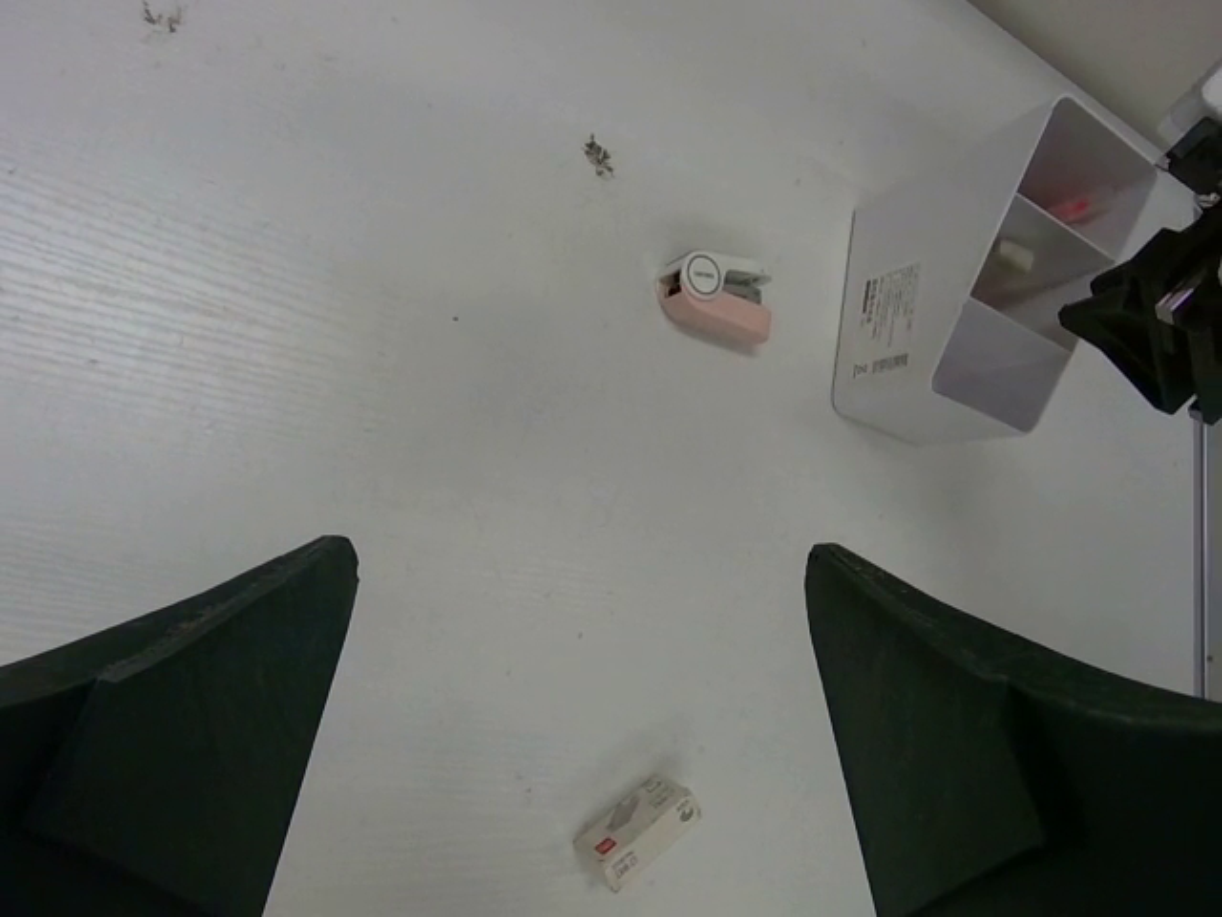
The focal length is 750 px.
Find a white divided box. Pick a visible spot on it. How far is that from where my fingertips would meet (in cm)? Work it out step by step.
Where the fingertips would meet: at (575, 555), depth: about 14.9 cm
White divided box: at (990, 363), depth: about 44.4 cm
Ahead = object depth - fingertip depth = 44.4 - 14.9 = 29.5 cm
Right of the fingertips: about 23.7 cm
Down from the fingertips: about -8.0 cm
Distance = sqrt(ahead^2 + right^2 + down^2) = sqrt(29.5^2 + 23.7^2 + (-8.0)^2) = 38.7 cm
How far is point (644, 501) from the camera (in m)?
0.38
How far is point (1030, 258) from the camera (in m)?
0.42
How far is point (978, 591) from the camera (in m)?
0.50
